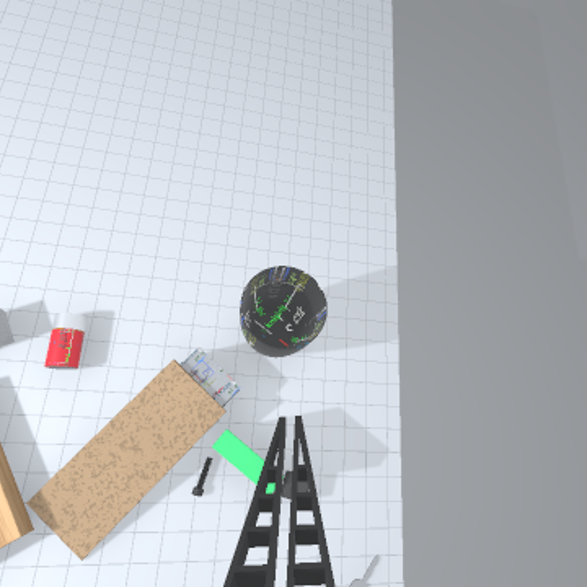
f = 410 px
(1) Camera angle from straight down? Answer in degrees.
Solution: 20 deg
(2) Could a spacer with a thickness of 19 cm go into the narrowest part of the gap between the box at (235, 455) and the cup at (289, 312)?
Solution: Nope
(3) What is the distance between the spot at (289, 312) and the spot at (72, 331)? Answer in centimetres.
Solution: 26 cm
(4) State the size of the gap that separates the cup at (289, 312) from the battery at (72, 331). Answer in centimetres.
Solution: 19 cm
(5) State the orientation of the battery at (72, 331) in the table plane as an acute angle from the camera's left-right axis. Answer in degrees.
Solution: 89 deg
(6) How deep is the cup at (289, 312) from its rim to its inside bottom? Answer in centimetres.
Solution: 13 cm
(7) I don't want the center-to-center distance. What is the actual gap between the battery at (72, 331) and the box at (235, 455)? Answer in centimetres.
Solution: 18 cm
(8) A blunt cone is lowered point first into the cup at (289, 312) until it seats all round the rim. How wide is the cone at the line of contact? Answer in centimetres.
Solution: 9 cm
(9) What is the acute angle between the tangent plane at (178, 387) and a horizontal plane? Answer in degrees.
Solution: 13 deg
